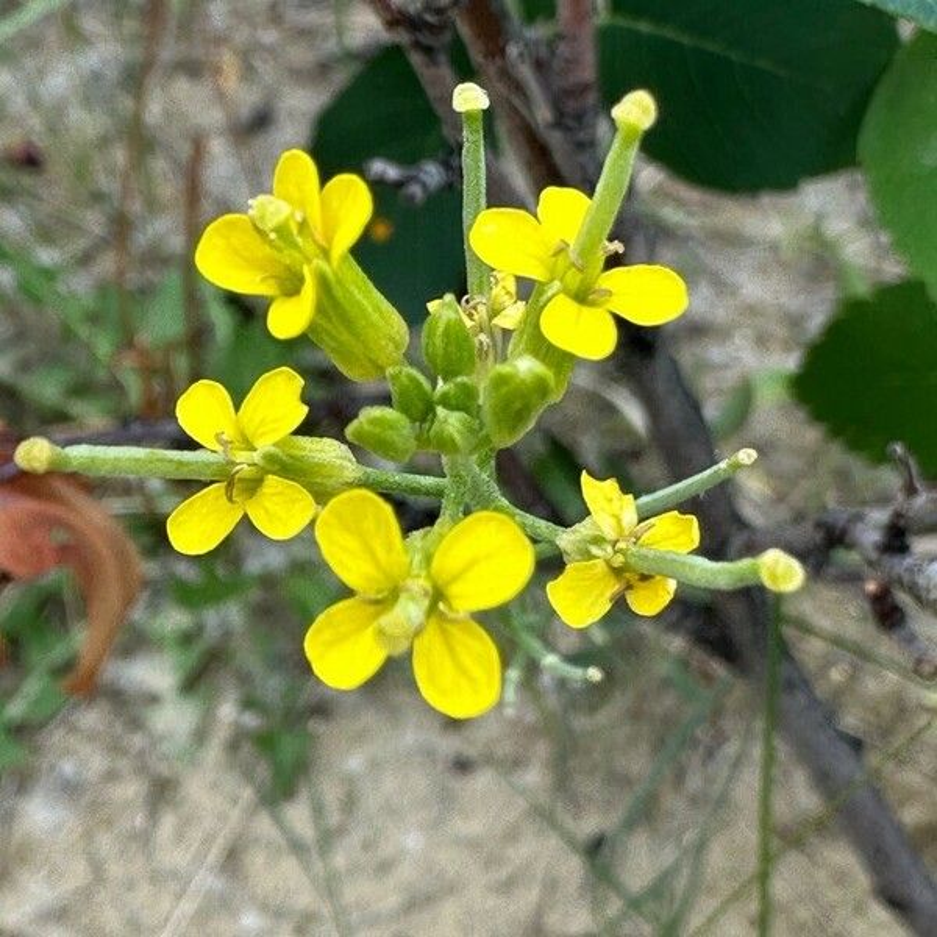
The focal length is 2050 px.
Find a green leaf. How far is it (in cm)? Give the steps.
Position in the image: (397, 225)
Opposite edges: (366, 66), (425, 316)
Size in pixels = √((425 - 366)² + (316 - 66)²) = 257 px
Physical size ≈ 2.0 cm
Distance from the camera = focal length × physical size / size in pixels = 2050 × 2.0 / 257 = 16.0 cm
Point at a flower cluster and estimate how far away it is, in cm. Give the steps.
Position in the image: (436, 423)
Opposite edges: (211, 224), (655, 611)
Size in pixels = √((655 - 211)² + (611 - 224)²) = 589 px
Physical size ≈ 2.9 cm
Distance from the camera = focal length × physical size / size in pixels = 2050 × 2.9 / 589 = 10.1 cm
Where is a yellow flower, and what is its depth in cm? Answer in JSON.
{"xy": [416, 602], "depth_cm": 9.5}
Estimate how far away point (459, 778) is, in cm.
18.5
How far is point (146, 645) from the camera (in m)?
0.19
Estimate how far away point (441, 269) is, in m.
0.16
